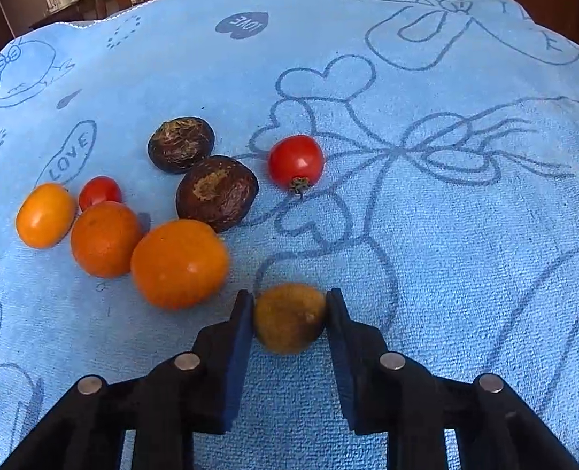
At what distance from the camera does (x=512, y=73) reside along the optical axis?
20.2cm

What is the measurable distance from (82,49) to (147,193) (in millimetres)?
395

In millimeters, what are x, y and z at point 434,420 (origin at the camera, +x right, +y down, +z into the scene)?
(30, 39, 57)

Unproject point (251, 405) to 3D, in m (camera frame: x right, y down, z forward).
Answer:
(-0.014, 0.065, 0.113)

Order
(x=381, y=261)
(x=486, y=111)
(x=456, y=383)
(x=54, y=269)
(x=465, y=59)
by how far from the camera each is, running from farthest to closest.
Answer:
(x=465, y=59) > (x=486, y=111) > (x=54, y=269) > (x=381, y=261) > (x=456, y=383)

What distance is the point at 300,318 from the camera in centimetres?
10.9

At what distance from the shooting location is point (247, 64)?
0.812 feet

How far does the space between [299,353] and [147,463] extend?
0.251 feet

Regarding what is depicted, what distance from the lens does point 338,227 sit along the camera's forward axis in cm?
15.1

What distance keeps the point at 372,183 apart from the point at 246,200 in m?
0.064

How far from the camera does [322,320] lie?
11.3cm

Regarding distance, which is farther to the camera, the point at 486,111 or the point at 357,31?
the point at 357,31

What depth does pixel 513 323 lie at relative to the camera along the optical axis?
111 millimetres

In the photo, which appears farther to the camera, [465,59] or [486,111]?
[465,59]

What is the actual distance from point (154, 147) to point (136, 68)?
0.181 m

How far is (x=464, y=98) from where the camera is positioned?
0.630 ft

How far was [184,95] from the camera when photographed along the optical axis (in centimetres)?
23.6

